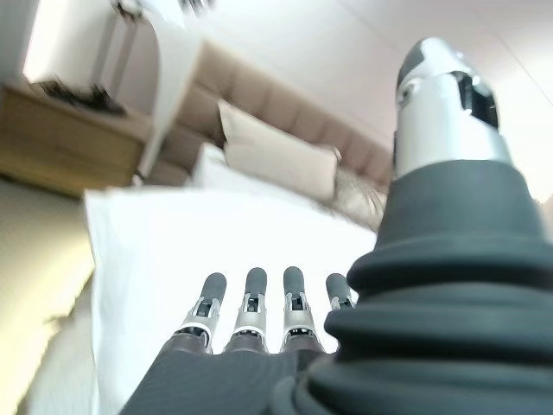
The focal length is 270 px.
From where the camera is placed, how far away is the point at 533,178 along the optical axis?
2318 millimetres

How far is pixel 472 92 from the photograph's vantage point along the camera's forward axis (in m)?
0.07

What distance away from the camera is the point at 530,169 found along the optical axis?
7.469ft
